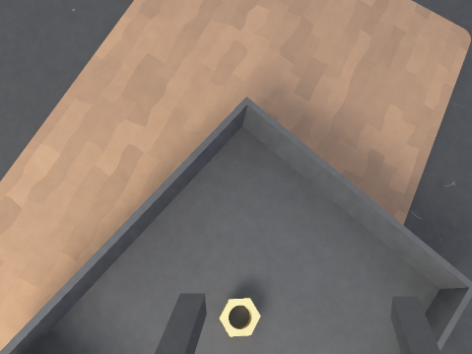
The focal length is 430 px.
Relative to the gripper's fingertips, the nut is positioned 3.4 centimetres to the left, 11.1 centimetres down and 12.3 centimetres forward.
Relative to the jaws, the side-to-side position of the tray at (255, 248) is 3.4 centimetres to the left.
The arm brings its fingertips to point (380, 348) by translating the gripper 6.5 centimetres to the right, 14.7 centimetres down and 14.0 centimetres forward.
